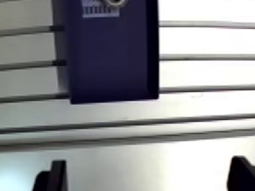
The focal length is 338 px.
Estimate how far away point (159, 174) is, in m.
0.544
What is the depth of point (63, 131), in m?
0.517
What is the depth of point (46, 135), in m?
0.518
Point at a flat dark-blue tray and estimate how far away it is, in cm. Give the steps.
Location: (110, 60)
Opposite edges: (65, 31), (158, 29)
Apparent size = sqrt((158 - 65)^2 + (31 - 29)^2) = 93 px
Real size: about 12.7 cm
Depth = focal length * real size / apparent size = 338 * 12.7 / 93 = 46.2 cm
